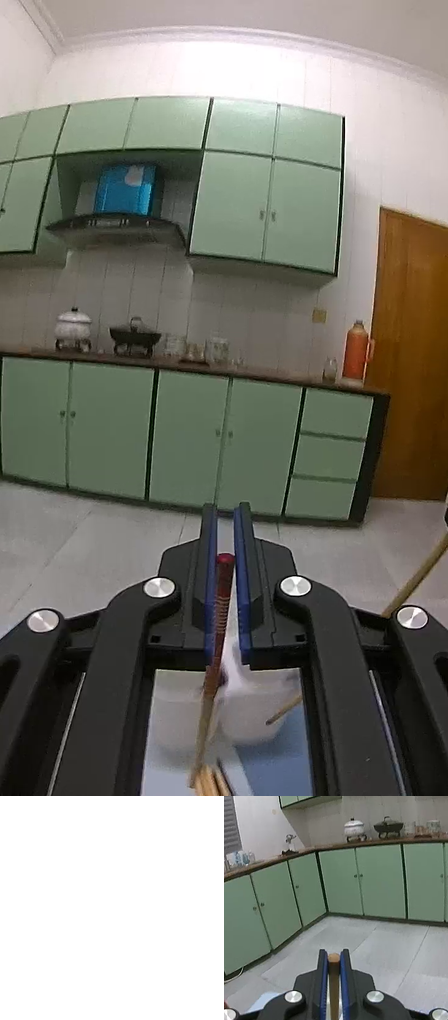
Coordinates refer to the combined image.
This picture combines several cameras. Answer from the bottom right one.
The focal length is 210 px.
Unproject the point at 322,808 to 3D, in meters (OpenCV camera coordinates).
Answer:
(-0.178, -1.331, 2.603)

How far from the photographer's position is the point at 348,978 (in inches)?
3.76

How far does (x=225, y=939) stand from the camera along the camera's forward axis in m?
1.46

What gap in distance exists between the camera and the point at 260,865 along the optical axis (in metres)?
1.66

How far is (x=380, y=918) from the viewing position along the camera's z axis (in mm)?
2182

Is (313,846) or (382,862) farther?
(313,846)

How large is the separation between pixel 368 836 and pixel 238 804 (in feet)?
5.14

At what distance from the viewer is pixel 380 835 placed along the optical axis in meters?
2.05

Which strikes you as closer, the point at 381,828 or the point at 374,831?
the point at 381,828

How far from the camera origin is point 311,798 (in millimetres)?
2145

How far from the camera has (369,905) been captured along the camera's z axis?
2.14 m

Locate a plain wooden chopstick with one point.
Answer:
(334,1003)

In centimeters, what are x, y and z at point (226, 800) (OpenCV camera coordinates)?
(-117.2, -114.6, 182.5)

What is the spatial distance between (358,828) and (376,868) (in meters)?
0.52

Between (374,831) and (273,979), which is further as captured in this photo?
(374,831)

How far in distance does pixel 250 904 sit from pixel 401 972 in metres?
1.25

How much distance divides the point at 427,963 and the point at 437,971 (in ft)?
0.35

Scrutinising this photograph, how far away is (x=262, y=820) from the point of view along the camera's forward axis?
224.2 centimetres

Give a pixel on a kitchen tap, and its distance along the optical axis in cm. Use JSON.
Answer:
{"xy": [226, 863], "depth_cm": 179.9}
